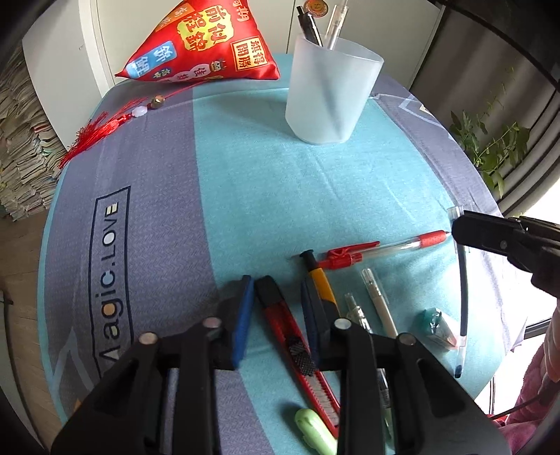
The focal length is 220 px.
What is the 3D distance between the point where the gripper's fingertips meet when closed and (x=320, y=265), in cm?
2.8

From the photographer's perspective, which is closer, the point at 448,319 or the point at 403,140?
the point at 448,319

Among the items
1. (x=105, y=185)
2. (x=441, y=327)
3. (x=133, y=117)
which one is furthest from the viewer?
(x=133, y=117)

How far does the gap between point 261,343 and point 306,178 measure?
12.7 centimetres

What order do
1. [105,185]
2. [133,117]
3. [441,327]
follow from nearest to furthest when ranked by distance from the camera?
[441,327]
[105,185]
[133,117]

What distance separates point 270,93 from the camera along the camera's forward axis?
9.05 inches

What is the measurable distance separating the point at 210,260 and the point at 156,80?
0.236 metres

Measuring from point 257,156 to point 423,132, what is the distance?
25.7 cm

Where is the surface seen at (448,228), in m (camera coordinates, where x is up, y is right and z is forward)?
(0.000, 0.167, 0.168)

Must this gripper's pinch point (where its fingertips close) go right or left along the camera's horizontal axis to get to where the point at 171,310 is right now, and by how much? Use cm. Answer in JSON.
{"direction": "left", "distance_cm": 6.7}

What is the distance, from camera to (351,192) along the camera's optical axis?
0.170 meters

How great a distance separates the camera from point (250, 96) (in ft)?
0.729

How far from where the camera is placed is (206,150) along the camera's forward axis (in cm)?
17.4

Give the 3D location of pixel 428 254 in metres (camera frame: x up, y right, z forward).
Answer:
(-0.022, 0.125, 0.150)

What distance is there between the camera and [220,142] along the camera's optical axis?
0.590ft

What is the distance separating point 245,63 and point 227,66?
2.4 centimetres

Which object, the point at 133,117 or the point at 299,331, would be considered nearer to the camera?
the point at 299,331

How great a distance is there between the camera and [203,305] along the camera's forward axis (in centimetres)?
11.7

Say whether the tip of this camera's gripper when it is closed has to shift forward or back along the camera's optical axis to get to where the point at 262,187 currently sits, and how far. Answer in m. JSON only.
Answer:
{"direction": "forward", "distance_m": 0.031}

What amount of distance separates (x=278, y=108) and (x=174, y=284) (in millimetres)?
205

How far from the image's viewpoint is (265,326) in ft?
0.379

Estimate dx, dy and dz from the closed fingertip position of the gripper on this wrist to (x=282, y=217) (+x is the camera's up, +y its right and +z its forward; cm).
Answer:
(4.2, 0.1, 2.1)

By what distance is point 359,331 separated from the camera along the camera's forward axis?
2.84 inches

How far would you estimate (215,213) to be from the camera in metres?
0.146

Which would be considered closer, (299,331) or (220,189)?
(299,331)

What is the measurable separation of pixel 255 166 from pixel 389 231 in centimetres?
12.1

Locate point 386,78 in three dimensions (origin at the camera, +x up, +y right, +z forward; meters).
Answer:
(0.321, 0.224, 0.334)
